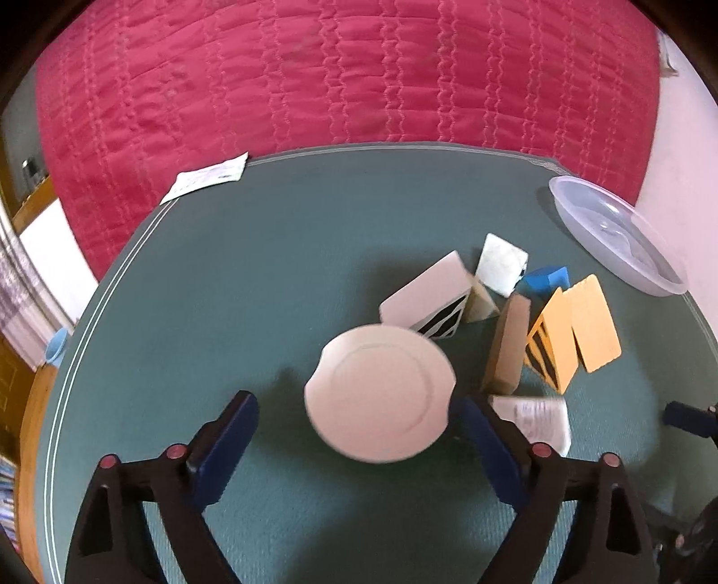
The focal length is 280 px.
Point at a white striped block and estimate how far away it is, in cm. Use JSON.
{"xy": [426, 301], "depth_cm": 14.6}
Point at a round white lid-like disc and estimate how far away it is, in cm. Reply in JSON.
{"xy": [382, 395], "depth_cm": 11.6}
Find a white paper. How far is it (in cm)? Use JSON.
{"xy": [207, 178], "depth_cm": 35.9}
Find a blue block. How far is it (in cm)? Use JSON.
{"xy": [545, 279], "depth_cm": 16.6}
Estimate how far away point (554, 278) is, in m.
0.165
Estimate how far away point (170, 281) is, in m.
0.208
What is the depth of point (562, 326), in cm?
12.5
